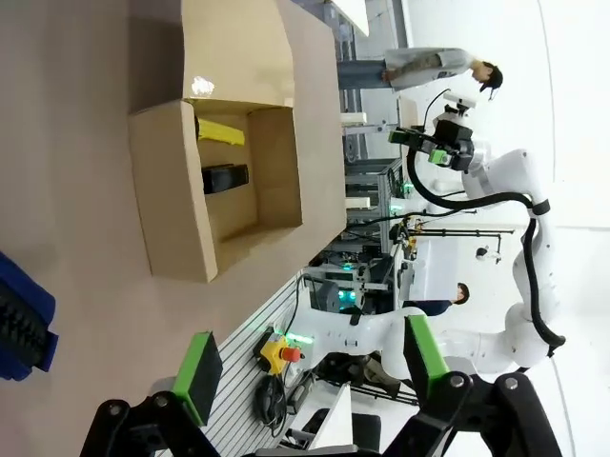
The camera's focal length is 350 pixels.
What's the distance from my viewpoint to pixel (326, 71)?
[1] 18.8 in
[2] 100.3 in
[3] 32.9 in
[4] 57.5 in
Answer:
[3] 32.9 in
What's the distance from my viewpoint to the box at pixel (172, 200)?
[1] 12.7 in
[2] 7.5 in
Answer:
[1] 12.7 in
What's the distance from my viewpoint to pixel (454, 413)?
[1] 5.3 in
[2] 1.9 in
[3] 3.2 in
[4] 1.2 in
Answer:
[3] 3.2 in
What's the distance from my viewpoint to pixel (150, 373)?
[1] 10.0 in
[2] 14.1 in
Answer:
[2] 14.1 in
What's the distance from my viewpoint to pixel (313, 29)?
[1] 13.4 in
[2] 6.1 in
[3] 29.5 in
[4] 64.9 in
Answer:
[3] 29.5 in
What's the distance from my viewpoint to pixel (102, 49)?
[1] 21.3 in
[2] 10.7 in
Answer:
[2] 10.7 in
